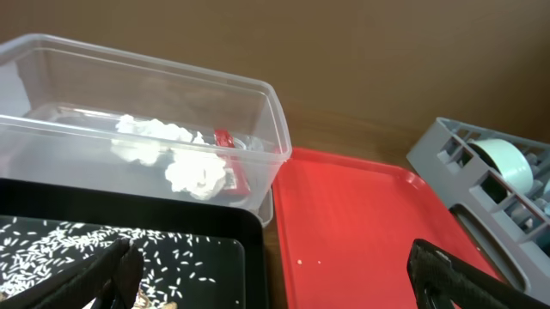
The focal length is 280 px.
my fingertips and the large grey plastic lattice crate @ <507, 223>, less than 0.2 meters apart?
No

Sideways distance, fingertips to the black tray @ <31, 200>, in m?
0.226 left

What's the approach-axis offset to the black tray @ <31, 200> from the fingertips, in m?
0.140

How far apart are the fingertips and the red plastic serving tray @ <357, 205>, in m?
0.351

